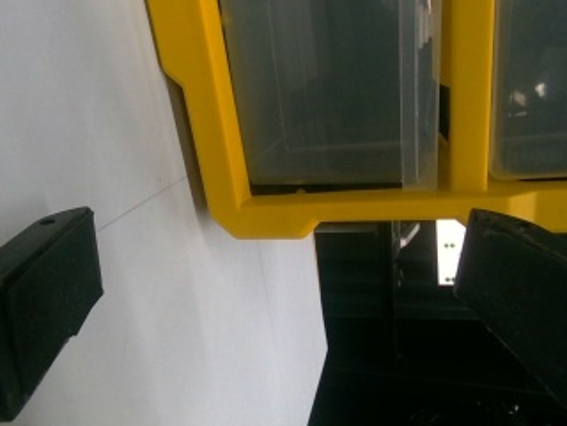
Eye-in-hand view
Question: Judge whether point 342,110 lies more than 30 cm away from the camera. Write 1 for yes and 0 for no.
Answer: 0

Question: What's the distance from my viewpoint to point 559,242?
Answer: 7.8 cm

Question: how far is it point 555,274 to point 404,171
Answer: 7.8 cm

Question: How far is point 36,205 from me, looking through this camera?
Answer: 10.0 cm

